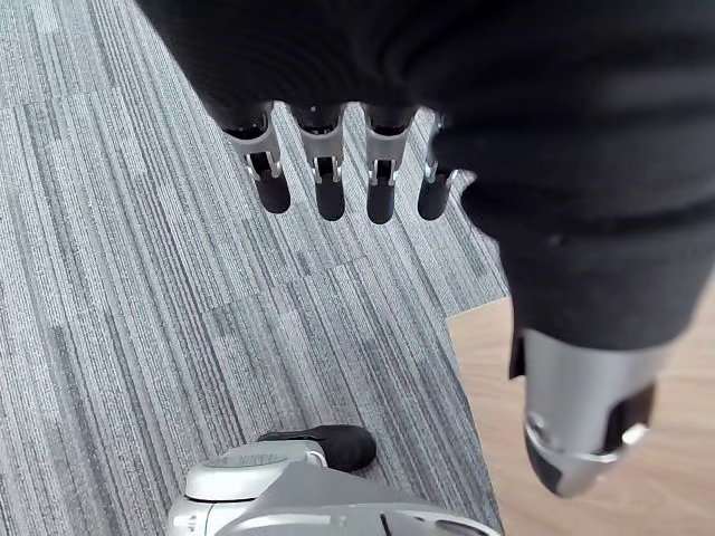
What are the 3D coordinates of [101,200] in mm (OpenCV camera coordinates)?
(-446, -129, 571)

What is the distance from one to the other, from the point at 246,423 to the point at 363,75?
1.881ft

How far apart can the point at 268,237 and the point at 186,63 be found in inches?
22.62

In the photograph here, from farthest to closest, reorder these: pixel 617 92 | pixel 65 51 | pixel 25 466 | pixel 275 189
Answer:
pixel 65 51
pixel 25 466
pixel 275 189
pixel 617 92

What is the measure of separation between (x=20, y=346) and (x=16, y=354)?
1.2cm

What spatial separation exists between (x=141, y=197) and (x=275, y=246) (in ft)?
0.781

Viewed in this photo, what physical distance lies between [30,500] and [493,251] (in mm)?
860

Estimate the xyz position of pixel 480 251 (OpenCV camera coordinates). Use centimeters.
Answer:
(24.5, -5.6, 73.6)

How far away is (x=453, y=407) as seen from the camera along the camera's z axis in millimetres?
625

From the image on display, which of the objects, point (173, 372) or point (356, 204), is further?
point (356, 204)

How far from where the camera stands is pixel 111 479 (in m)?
0.474

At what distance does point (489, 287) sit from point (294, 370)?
0.429 metres

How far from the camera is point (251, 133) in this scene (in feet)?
0.410

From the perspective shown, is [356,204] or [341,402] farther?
[356,204]

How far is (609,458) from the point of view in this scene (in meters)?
0.067

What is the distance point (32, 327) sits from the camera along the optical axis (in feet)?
1.633

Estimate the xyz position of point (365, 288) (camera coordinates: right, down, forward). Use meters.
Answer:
(-0.003, 0.021, 0.647)

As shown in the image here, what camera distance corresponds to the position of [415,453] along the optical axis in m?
0.586

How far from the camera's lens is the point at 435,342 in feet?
2.138

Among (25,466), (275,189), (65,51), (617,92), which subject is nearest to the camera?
(617,92)

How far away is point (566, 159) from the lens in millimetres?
44

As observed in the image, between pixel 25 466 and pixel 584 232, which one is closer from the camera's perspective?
pixel 584 232

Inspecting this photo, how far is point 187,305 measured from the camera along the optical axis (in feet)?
1.837
